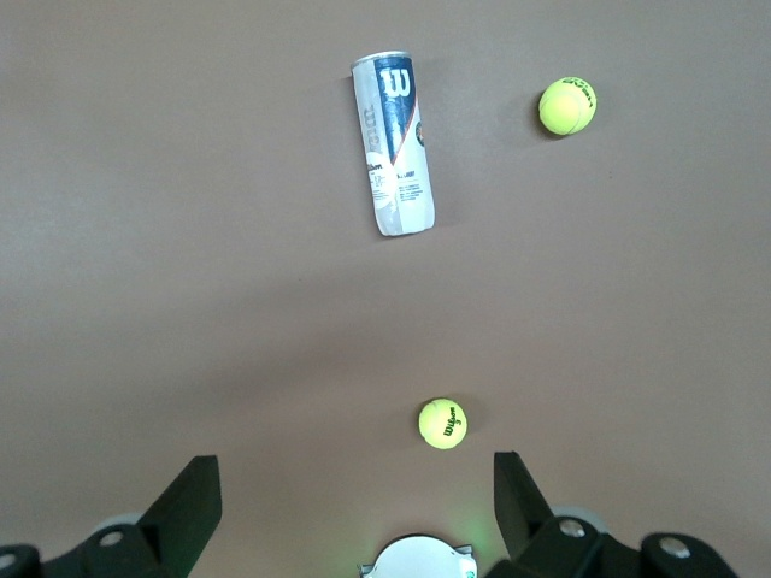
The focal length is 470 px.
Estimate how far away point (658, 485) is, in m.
0.74
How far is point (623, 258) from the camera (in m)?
0.66
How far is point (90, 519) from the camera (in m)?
0.74
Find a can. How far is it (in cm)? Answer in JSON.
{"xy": [383, 77], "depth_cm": 53.4}
